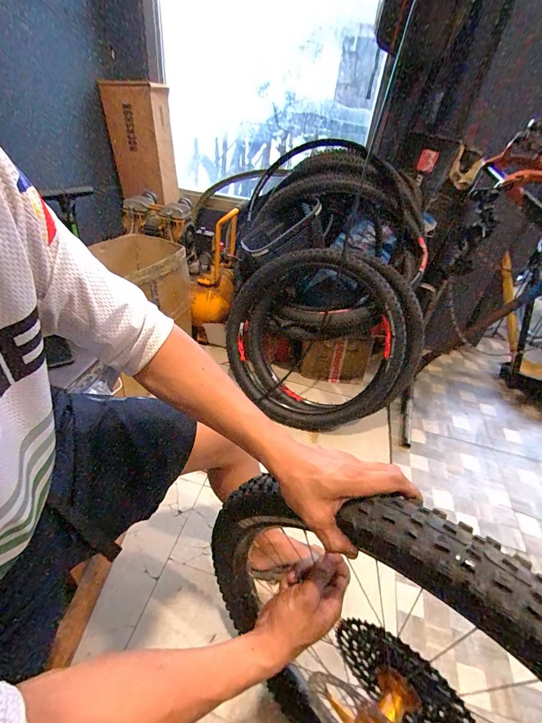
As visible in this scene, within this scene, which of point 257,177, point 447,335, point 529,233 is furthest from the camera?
point 447,335

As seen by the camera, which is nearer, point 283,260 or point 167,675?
point 167,675

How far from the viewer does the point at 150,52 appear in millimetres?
1282

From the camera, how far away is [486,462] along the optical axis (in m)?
1.272

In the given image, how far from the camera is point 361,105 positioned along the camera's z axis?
1519mm

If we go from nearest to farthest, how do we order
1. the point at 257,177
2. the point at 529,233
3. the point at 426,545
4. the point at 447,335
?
the point at 426,545
the point at 529,233
the point at 257,177
the point at 447,335

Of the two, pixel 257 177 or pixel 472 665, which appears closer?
pixel 472 665

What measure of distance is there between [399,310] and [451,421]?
0.535 metres

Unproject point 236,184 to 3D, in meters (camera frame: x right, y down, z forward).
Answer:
(-0.181, -0.921, 1.740)

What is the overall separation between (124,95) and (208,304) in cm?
89.0

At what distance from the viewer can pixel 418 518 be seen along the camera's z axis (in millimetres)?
319

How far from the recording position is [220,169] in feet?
6.897

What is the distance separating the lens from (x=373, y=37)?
116.3 cm

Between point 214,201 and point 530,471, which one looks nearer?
point 530,471

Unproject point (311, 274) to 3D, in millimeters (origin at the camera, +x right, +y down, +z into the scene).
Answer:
(171, -364, 1397)

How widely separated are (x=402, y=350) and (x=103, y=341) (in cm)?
110.0

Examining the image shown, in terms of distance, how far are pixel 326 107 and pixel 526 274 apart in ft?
3.887

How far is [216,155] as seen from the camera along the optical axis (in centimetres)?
206.6

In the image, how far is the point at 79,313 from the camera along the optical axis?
314mm

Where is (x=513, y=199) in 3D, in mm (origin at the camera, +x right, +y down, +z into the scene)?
(630, -420, 865)

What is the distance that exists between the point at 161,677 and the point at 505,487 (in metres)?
1.301

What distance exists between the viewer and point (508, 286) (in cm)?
143.7

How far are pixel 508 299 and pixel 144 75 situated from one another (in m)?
1.785
